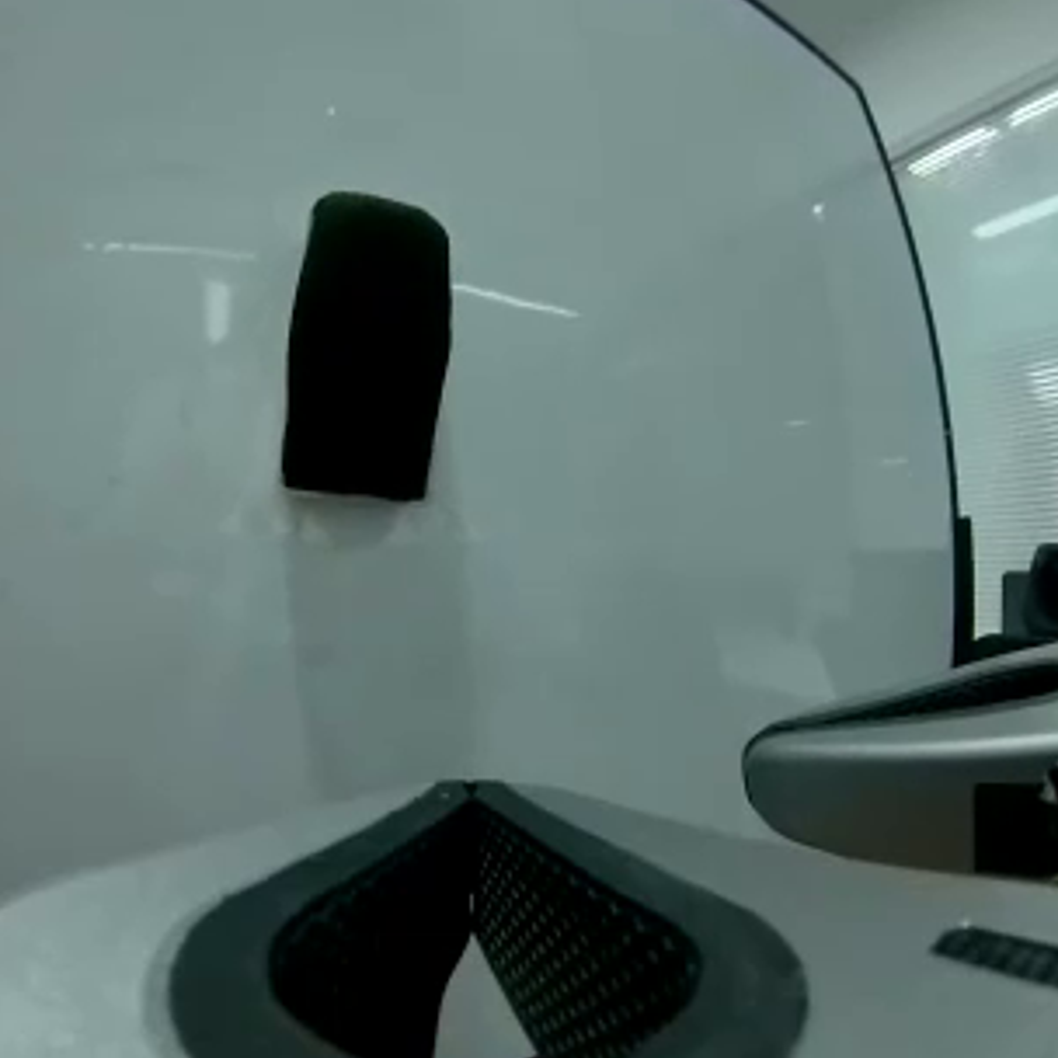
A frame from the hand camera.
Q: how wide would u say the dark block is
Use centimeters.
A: Around 6.0 cm
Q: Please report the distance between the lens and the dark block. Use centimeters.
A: Around 19.1 cm
